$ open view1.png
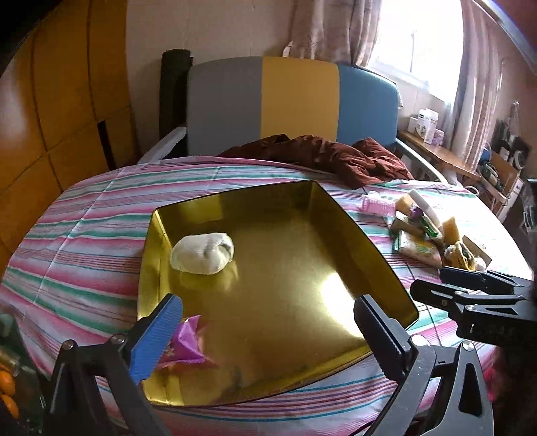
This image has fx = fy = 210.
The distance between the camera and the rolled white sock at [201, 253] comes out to 24.2cm.
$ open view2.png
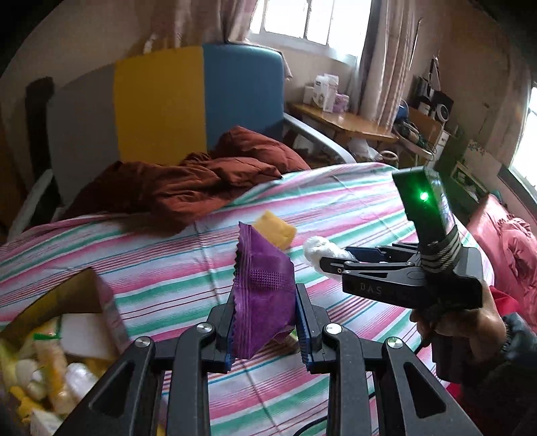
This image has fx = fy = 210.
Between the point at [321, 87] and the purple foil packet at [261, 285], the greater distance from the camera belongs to the point at [321, 87].
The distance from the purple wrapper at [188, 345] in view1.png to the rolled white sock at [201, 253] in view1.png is 11.3cm.
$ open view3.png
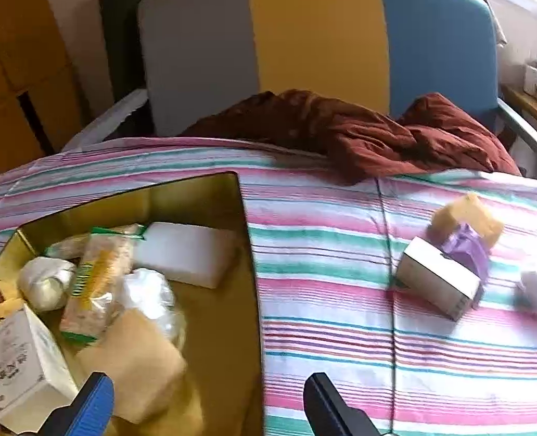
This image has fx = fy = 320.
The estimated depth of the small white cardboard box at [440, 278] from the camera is 22.9cm.
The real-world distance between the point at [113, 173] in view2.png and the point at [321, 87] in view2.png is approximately 116.6cm.
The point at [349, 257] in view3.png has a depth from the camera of 28.6cm.
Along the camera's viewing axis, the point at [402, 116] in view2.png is 135.5cm out.
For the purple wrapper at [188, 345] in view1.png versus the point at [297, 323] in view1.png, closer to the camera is the purple wrapper at [188, 345] in view1.png.
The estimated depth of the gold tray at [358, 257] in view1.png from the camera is 27.0cm.
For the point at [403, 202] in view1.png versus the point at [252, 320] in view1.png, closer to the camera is the point at [252, 320] in view1.png.
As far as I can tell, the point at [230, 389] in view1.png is 16.4cm from the camera.
